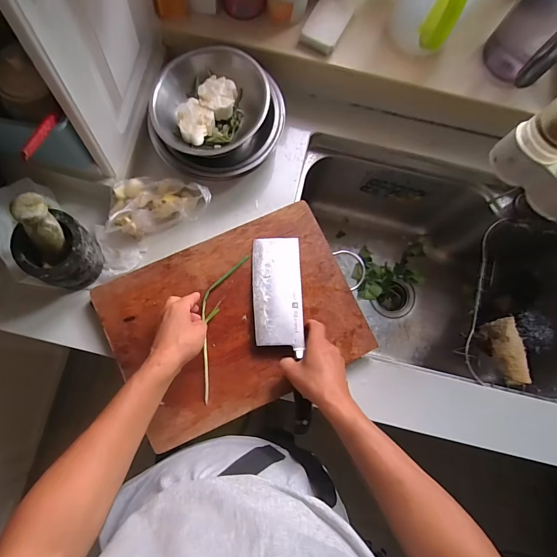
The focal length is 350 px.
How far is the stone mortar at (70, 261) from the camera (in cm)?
54.2
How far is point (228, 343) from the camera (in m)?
0.566
